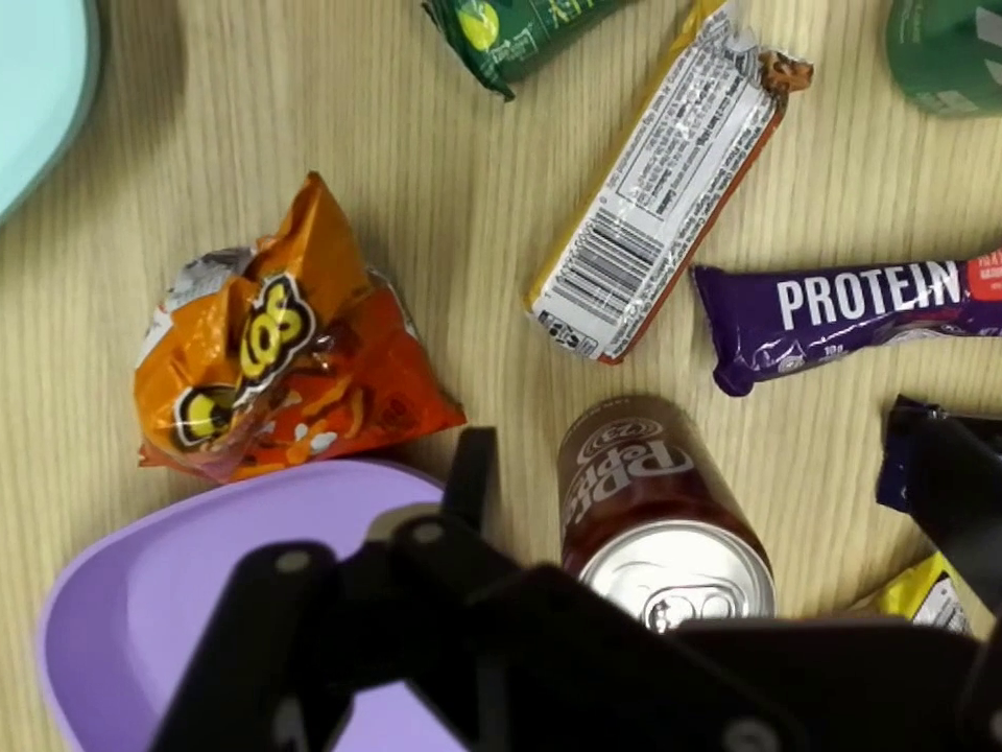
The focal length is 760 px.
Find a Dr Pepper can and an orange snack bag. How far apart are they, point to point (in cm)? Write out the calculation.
Dr Pepper can: at (638, 492), depth ≈ 21.1 cm
Orange snack bag: at (287, 366), depth ≈ 22.5 cm
Gap in the image plane ≈ 10.7 cm
Depth gap = 22.5 - 21.1 = 1.4 cm
Straight-line distance = √(gap in the image plane² + depth gap²) = √(10.7² + 1.4²) = 10.8 cm
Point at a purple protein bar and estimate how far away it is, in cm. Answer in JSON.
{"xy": [915, 302], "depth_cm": 26.0}
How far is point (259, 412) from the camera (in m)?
0.232
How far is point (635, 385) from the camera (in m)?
0.290
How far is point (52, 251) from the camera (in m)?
0.275
